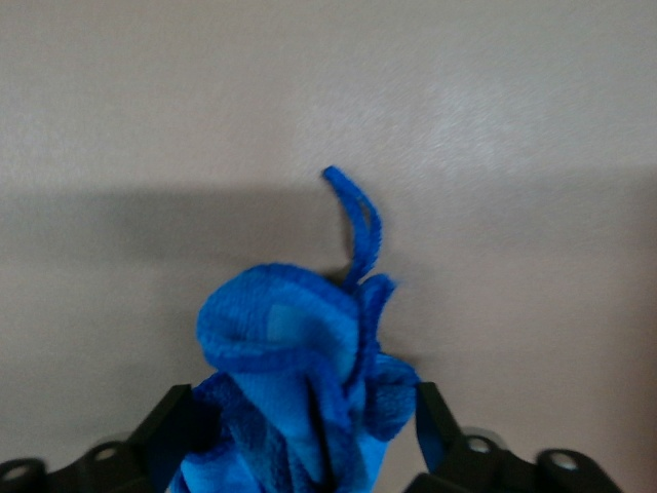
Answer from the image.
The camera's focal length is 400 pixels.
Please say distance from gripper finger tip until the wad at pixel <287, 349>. Approximately 50 mm.
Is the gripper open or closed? The gripper is open, with its fingers apart around the cloth.
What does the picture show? A crumpled blue cloth with a loop sits between two black gripper fingers, over a plain light surface.
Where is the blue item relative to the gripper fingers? Between them
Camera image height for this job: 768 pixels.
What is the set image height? The image height is set to 768 pixels.
